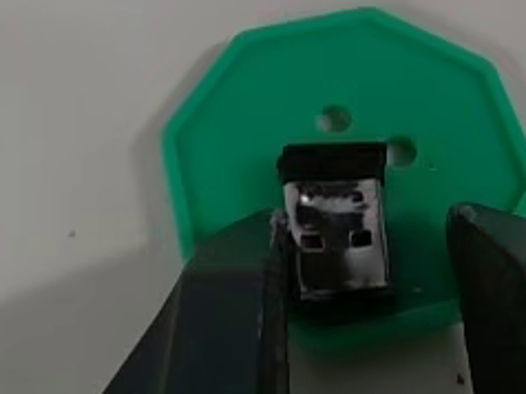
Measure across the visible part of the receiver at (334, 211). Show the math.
True span ≈ 1.9 cm
Edge pixels: (331, 145), (339, 297)
Apparent span = √((339 − 331)² + (297 − 145)²) = 152 px
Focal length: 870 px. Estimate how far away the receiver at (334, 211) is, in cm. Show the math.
Distance from the camera = focal length × true span / apparent span = 870 × 1.9 / 152 = 10.9 cm
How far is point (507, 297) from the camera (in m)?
0.080
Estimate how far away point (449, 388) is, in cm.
10.0
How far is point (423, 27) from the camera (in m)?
0.129
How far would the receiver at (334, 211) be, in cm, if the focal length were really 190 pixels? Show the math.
Distance from the camera = focal length × true span / apparent span = 190 × 1.9 / 152 = 2.4 cm
